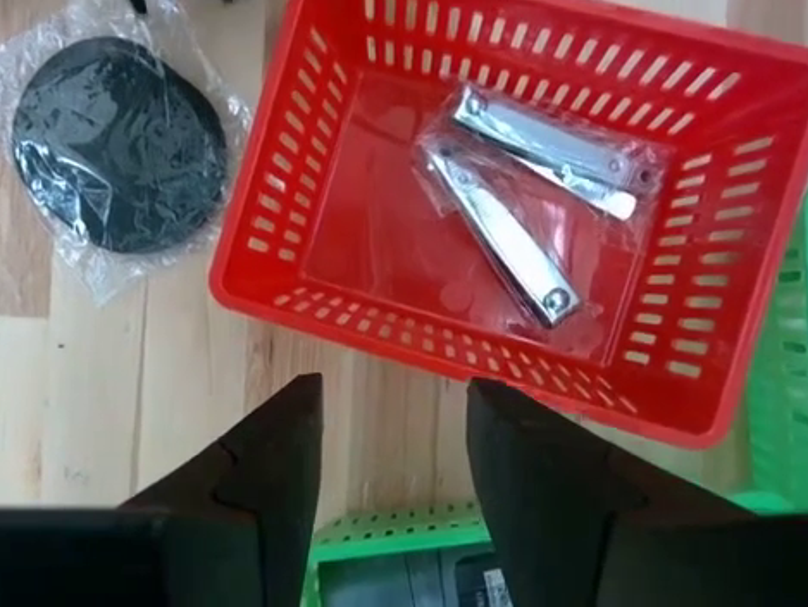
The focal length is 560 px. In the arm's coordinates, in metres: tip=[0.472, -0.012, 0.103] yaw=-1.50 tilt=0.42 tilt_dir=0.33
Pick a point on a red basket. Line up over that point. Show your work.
Red basket: pixel (722, 92)
Spot straight below the gripper: (399, 372)
Offset right in the image ~ 0.097 m
Offset up in the image ~ 0.085 m
Image right, in the arm's axes = (cos(yaw), sin(yaw)) = (cos(-1.50), sin(-1.50)) = (0.071, -0.997)
Image up, in the arm's axes = (-sin(yaw), cos(yaw)) = (0.997, 0.071)
Move = offset right * image right + offset up * image up = 0.097 * (0.071, -0.997) + 0.085 * (0.997, 0.071) = (0.092, -0.091) m
Goal = tip + move = (0.472, -0.012) + (0.092, -0.091) = (0.564, -0.103) m
Length of the move = sqrt(0.092**2 + (-0.091)**2) = 0.129 m
Lined up to begin with (within 0.02 m)? 0.129 >= 0.02, so no
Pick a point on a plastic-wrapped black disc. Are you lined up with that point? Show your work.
Plastic-wrapped black disc: pixel (118, 126)
Spot straight below the gripper: (399, 372)
Offset right in the image ~ -0.117 m
Offset up in the image ~ 0.094 m
Image right, in the arm's axes = (cos(yaw), sin(yaw)) = (cos(-1.50), sin(-1.50)) = (0.071, -0.997)
Image up, in the arm's axes = (-sin(yaw), cos(yaw)) = (0.997, 0.071)
Move = offset right * image right + offset up * image up = -0.117 * (0.071, -0.997) + 0.094 * (0.997, 0.071) = (0.085, 0.123) m
Goal = tip + move = (0.472, -0.012) + (0.085, 0.123) = (0.557, 0.111) m
Length of the move = sqrt(0.085**2 + 0.123**2) = 0.150 m
Lined up (within 0.02 m)? 0.150 >= 0.02, so no
